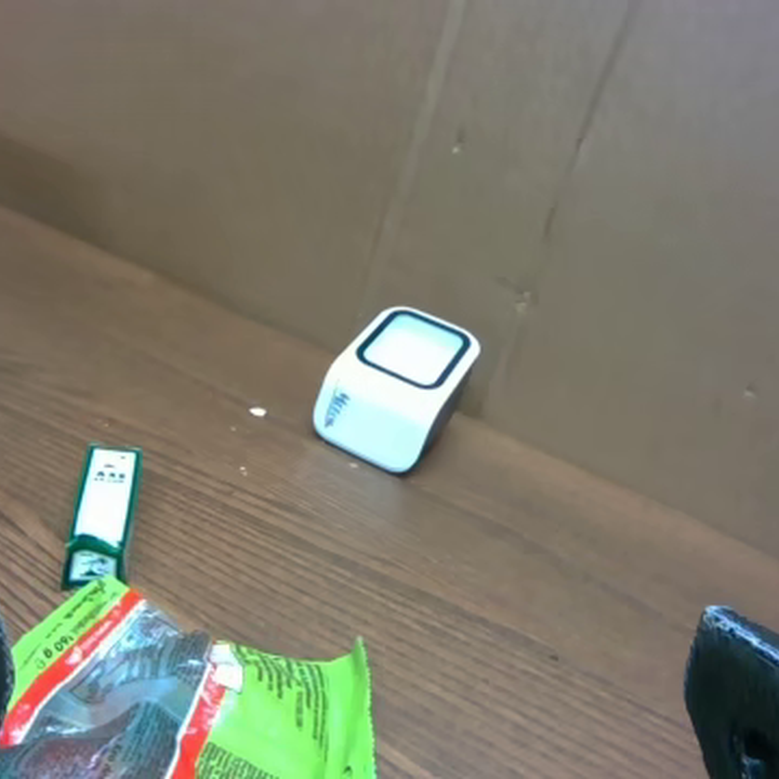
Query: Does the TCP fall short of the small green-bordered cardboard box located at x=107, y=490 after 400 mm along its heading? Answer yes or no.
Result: no
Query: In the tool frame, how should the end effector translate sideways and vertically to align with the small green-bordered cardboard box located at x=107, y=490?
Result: 128 mm left / 134 mm down
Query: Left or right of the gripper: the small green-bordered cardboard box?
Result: left
